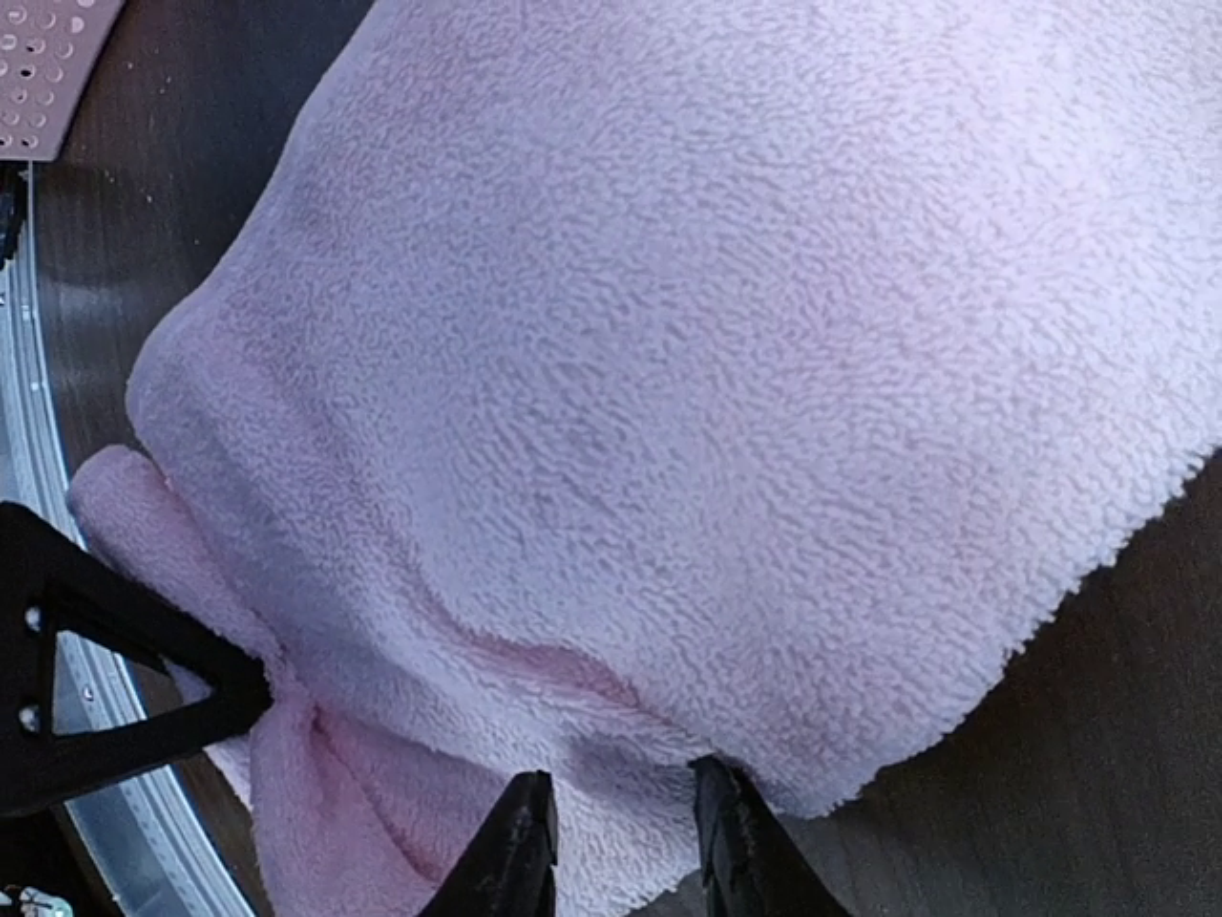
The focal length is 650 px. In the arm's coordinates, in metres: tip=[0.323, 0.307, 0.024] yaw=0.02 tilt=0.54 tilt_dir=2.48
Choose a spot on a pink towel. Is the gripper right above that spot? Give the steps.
Pink towel: at (663, 383)
Spot straight below the gripper: (654, 772)
Error right in the image: about 0.002 m
Error up in the image: about 0.064 m
Image right, in the arm's axes = (cos(yaw), sin(yaw)) = (cos(0.02), sin(0.02)) = (1.000, 0.020)
Image up, in the arm's axes = (-sin(yaw), cos(yaw)) = (-0.020, 1.000)
Move = error right * image right + error up * image up = 0.002 * (1.000, 0.020) + 0.064 * (-0.020, 1.000) = (0.001, 0.064) m
New position = tip + move = (0.323, 0.307) + (0.001, 0.064) = (0.324, 0.371) m
Distance to move = sqrt(0.001^2 + 0.064^2) = 0.064 m
Lined up (within 0.02 m)? 0.064 >= 0.02, so no
